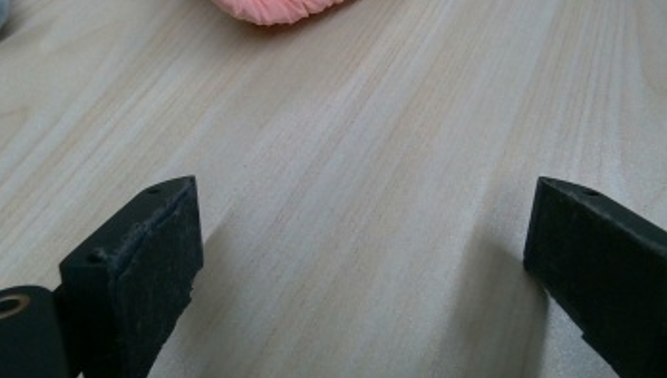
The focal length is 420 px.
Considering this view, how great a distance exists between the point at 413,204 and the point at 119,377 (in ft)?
0.253

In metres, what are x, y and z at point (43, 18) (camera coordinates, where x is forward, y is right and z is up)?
(0.140, -0.101, 0.059)

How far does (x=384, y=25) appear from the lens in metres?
0.141

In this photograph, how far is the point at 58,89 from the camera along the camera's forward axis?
0.127 meters

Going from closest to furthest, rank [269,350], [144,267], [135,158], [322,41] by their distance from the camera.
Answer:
[144,267] → [269,350] → [135,158] → [322,41]

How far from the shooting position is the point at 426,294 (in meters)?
0.102

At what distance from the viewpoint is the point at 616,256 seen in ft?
0.229

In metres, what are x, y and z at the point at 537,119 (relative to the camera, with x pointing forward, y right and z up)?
(0.125, 0.061, 0.021)

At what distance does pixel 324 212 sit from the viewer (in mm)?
111

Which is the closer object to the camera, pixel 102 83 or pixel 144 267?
pixel 144 267

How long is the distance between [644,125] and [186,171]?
136 millimetres

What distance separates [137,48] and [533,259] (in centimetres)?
13.3

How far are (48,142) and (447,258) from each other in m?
0.116

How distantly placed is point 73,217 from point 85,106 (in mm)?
37

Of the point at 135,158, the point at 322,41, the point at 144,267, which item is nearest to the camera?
the point at 144,267

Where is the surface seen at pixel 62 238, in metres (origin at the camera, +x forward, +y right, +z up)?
(0.106, -0.070, -0.013)

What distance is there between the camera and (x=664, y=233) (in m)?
0.068

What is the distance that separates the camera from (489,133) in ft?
0.402

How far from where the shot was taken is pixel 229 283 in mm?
102

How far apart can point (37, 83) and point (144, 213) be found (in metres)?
0.091

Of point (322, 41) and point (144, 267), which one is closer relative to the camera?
point (144, 267)

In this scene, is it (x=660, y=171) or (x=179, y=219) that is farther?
(x=660, y=171)

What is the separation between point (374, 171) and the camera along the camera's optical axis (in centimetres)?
11.6
